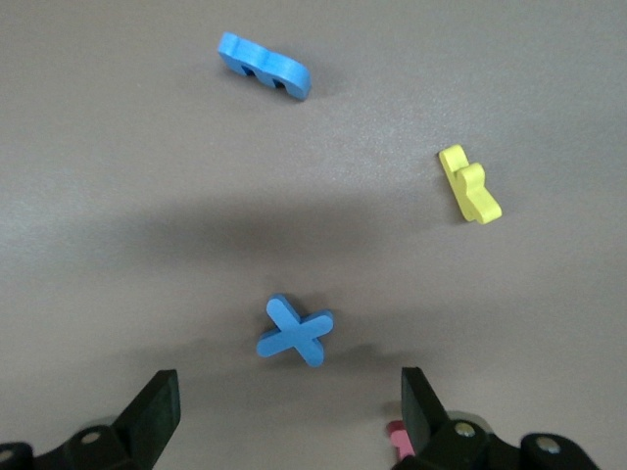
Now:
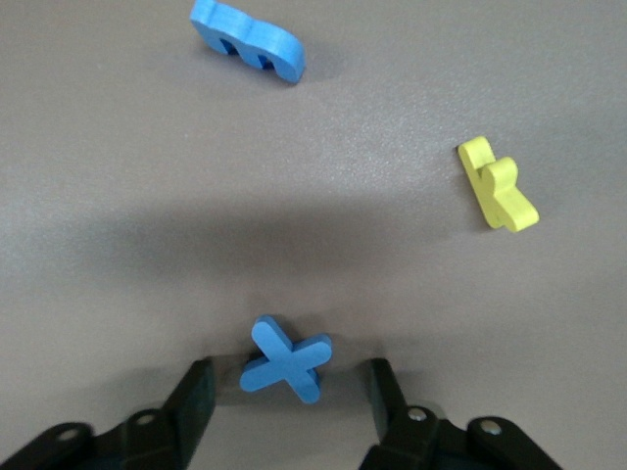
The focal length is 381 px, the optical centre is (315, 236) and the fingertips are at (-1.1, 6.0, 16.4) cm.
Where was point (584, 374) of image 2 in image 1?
[544, 343]
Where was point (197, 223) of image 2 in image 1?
[220, 217]
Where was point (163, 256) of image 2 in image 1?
[191, 244]
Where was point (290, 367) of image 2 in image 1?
[298, 337]
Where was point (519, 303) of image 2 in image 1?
[490, 283]
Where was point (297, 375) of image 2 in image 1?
[304, 343]
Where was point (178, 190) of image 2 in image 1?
[205, 189]
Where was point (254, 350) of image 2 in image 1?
[268, 322]
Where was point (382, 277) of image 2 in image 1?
[375, 262]
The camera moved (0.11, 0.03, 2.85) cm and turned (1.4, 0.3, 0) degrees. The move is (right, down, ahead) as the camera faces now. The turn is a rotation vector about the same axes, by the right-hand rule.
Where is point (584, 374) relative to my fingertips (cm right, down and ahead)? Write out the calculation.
Match in image 1: (544, 343)
Lens distortion: small
Corrected for the turn = (544, 343) rotated by (-1.4, -0.3, 0) degrees = (543, 353)
Disparity in x = 543 − 584 = -41 px
Pixels from centre = 543 − 315 = 228 px
Depth = (focal length × move right − pixels from centre × move ahead) / disparity = (381 × 0.11 − 228 × 2.85) / (-41) = (41.91 − 649.8) / (-41) = -607.89 / (-41) = 14.8 cm
Right of the camera ≈ 10.6 cm
Down from the camera ≈ 5.4 cm
Offset = (right, down, depth) − fingertips = (10.6, 5.4, 14.8) − (-1.1, 6.0, 16.4) = (11.7, -0.6, -1.6) cm
Between the fingers? no
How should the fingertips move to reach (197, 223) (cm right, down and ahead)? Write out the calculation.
Match in image 1: (220, 217)
Lens distortion: small
Corrected for the turn = (220, 217) rotated by (-1.4, -0.3, 0) degrees = (218, 226)
Disparity in x = 218 − 197 = 21 px
Pixels from centre = 218 − 315 = -97 px
Depth = (focal length × move right − pixels from centre × move ahead) / disparity = (381 × 0.11 − (-97) × 2.85) / 21 = (41.91 − (-276.45)) / 21 = 318.36 / 21 = 15.2 cm
Right of the camera = (x − centre x) × depth / focal length = (197 − 315) × 15.2 / 381 = -4.7 cm
Down from the camera = (y − centre y) × depth / focal length = (223 − 236) × 15.2 / 381 = -0.5 cm
Offset = (right, down, depth) − fingertips = (-4.7, -0.5, 15.2) − (-1.1, 6.0, 16.4) = (-3.6, -6.5, -1.2) cm
Between the fingers? no
